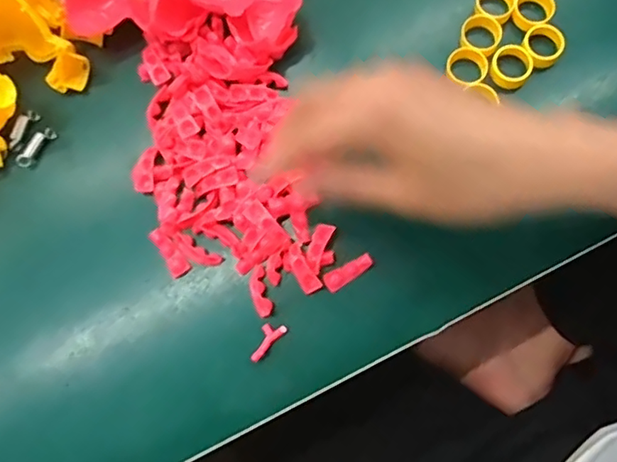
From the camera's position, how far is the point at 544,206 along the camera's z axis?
0.215 meters

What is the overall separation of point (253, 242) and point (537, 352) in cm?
29.3

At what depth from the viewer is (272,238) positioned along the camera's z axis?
312 millimetres

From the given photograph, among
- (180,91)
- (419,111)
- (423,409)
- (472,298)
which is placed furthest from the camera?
(423,409)

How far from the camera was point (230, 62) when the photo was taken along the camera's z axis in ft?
1.094

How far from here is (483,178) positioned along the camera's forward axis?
21.6 centimetres

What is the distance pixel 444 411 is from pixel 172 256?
26.3cm

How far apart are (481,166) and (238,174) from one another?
158mm

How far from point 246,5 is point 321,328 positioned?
0.209 meters

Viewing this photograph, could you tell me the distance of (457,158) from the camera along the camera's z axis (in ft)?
0.703

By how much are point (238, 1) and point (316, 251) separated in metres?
0.169

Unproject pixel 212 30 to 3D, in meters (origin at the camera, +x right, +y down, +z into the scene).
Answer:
(-0.059, -0.128, 0.346)

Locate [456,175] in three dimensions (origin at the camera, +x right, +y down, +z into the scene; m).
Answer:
(0.063, -0.023, 0.217)

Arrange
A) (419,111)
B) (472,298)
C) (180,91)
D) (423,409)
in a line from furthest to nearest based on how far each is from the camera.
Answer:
(423,409)
(180,91)
(472,298)
(419,111)

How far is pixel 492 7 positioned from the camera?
0.336 metres

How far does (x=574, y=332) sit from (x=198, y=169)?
370 millimetres

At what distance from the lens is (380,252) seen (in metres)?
0.317

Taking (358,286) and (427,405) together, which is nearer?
(358,286)

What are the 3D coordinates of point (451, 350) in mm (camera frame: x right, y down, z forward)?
(131, 108, 479)

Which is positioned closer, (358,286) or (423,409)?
(358,286)

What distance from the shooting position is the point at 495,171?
21.4 centimetres

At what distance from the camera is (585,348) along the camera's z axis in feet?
1.539
